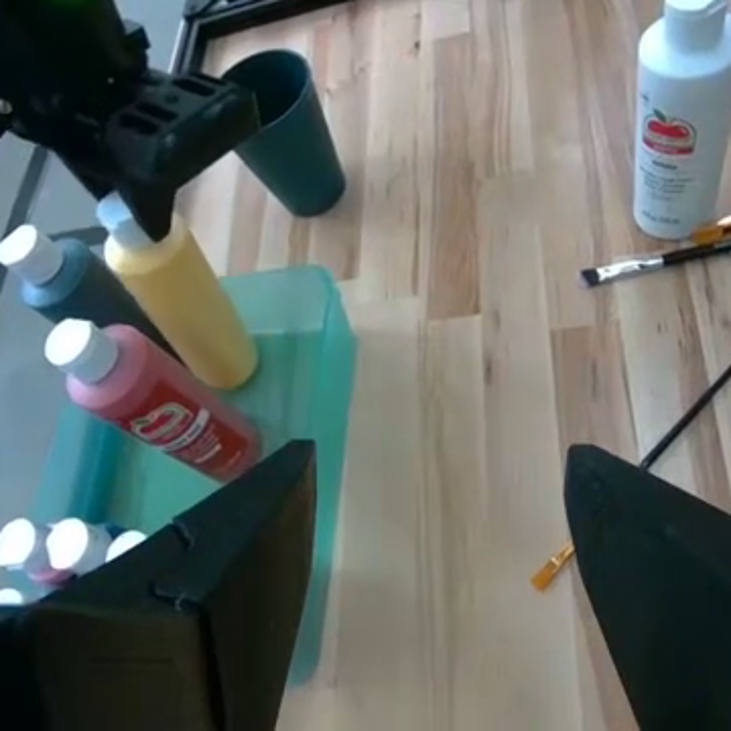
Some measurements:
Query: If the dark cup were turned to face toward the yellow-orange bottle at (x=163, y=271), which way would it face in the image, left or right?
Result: left
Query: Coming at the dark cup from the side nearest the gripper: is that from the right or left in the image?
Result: right
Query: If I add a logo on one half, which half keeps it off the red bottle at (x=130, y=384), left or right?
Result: right
